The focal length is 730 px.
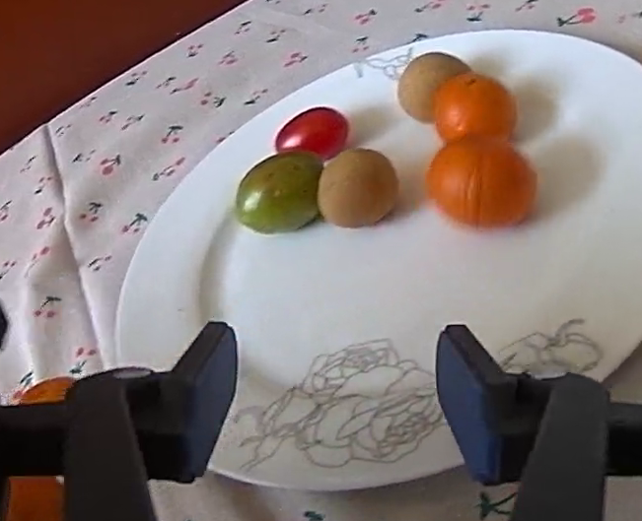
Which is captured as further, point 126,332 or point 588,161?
point 126,332

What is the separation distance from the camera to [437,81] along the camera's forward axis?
0.837ft

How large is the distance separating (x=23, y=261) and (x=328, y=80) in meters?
0.170

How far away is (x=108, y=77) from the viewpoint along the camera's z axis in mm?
461

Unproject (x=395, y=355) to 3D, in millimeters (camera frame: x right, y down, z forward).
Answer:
(21, 27, 205)

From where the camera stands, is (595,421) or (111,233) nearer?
(595,421)

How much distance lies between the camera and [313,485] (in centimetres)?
17.3

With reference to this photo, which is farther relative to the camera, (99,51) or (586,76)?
(99,51)

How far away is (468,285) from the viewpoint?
0.212 m

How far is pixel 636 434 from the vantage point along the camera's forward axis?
8.6 centimetres

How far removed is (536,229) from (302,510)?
0.106 meters

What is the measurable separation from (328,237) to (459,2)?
16.1 centimetres

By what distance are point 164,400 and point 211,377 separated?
0.046 feet

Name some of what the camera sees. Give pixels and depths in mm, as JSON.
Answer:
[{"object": "plate", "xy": [589, 294], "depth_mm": 182}]

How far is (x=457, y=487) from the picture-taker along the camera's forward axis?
0.170 m

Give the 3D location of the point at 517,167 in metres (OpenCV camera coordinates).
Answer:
(0.059, -0.027, 0.214)

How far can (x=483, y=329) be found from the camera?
19.7 cm

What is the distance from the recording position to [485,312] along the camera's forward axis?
0.201 meters
